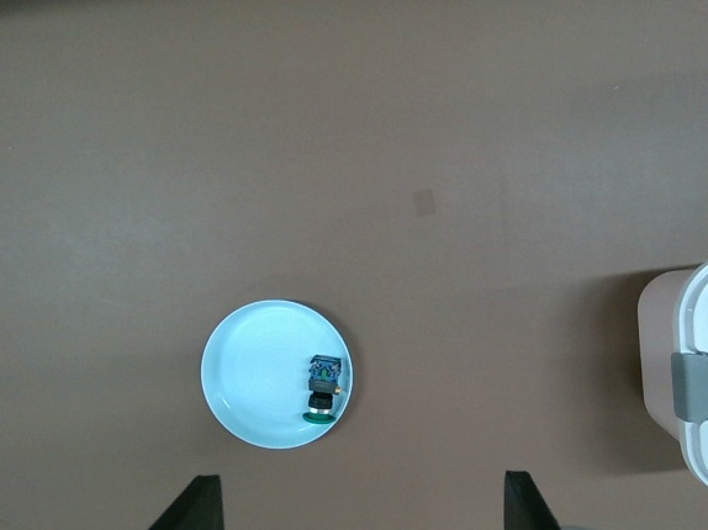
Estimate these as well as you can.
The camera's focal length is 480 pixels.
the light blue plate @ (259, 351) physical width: 184 millimeters
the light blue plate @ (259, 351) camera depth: 591 millimeters
